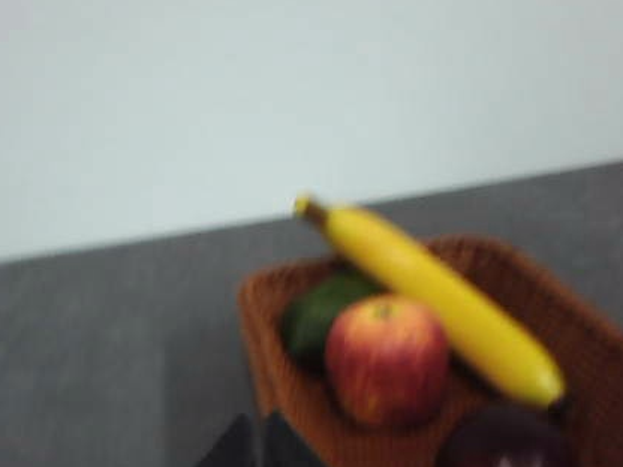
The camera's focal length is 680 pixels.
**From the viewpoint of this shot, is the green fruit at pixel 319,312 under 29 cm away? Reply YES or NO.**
NO

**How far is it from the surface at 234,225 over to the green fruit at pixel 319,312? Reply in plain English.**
The 3D distance between the surface at 234,225 and the green fruit at pixel 319,312 comes to 34.4 cm.

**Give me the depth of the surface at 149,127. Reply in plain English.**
Relative to the camera, the surface at 149,127 sits at a depth of 68.3 cm.

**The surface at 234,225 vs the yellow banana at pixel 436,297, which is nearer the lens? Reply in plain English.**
Of the surface at 234,225 and the yellow banana at pixel 436,297, the shallower in depth is the yellow banana at pixel 436,297.

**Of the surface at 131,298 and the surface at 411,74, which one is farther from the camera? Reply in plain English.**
Out of the surface at 411,74 and the surface at 131,298, the one further from the camera is the surface at 411,74.

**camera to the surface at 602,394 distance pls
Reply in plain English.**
From where the picture was taken, the surface at 602,394 is about 36.0 cm away.

